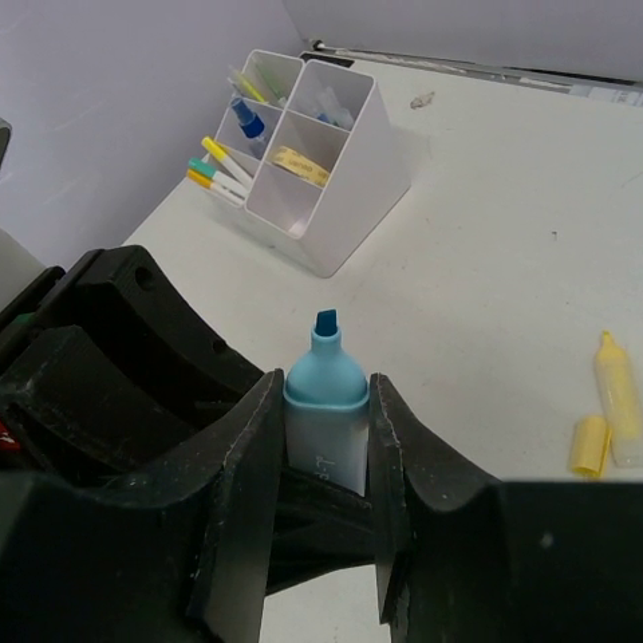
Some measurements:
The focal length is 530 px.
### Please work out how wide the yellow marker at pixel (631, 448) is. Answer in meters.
0.024m

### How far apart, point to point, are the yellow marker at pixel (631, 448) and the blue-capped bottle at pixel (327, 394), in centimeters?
30.1cm

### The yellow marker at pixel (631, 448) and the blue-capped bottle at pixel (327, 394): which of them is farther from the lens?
The yellow marker

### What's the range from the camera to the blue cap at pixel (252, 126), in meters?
0.546m

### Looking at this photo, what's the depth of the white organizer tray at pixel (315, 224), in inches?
19.2in

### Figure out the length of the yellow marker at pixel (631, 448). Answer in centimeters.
10.3cm

